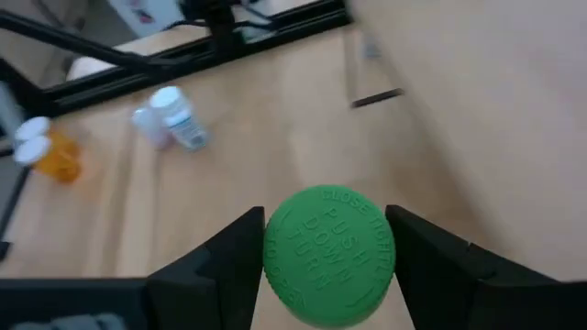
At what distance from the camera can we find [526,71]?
20.0 cm

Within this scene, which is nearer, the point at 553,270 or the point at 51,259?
the point at 553,270

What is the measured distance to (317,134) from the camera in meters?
0.396

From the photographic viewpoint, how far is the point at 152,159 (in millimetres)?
434

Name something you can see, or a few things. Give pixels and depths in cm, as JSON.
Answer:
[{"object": "green cap", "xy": [327, 255], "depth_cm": 9.6}]

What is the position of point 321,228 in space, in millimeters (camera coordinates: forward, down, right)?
(98, 21, 9)

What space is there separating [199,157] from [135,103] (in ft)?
0.678

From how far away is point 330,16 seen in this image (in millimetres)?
515

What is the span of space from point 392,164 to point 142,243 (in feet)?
1.029

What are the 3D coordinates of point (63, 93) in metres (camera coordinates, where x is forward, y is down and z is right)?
(0.551, -0.136, -0.433)

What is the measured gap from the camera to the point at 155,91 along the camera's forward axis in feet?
1.729

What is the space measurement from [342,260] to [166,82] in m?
0.535

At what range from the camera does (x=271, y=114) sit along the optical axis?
0.435m

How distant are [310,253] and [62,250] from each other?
0.420 metres

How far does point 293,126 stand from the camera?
1.353 ft

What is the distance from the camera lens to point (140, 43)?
2.040ft

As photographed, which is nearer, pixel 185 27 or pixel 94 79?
pixel 94 79
